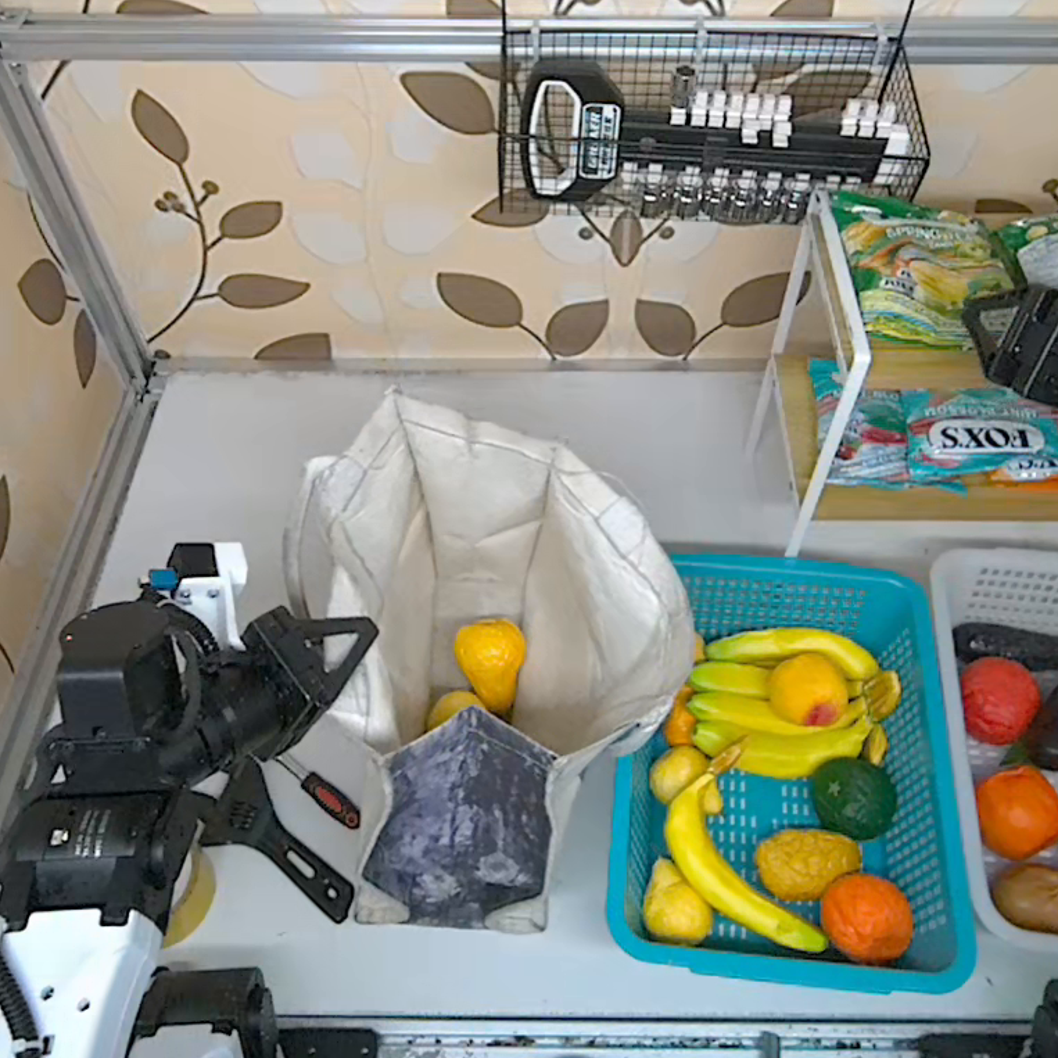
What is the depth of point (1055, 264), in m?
0.804
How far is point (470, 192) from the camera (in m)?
0.893
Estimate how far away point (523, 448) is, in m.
0.807
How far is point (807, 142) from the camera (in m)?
0.836
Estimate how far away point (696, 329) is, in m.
1.229
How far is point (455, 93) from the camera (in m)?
0.988
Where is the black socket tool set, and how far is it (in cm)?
(716, 157), 84.8 cm
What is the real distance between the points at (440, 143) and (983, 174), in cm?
56.4
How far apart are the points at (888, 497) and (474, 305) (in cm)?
53.9
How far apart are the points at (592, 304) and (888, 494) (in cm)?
44.6
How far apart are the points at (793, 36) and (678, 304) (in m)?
0.354
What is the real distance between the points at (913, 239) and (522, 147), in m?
0.326
